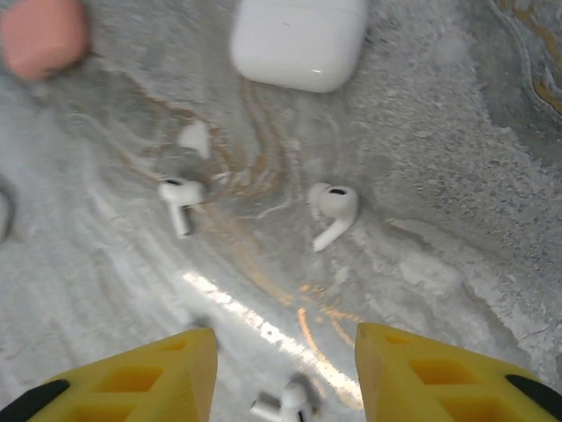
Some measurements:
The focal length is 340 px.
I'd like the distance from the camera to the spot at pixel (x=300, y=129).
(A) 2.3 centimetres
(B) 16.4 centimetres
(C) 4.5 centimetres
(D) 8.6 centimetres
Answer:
(B)
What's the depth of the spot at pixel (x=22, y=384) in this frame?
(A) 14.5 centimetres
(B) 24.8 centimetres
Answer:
(B)
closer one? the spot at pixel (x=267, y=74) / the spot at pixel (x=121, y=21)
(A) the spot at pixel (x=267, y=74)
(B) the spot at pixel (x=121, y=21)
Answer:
(A)
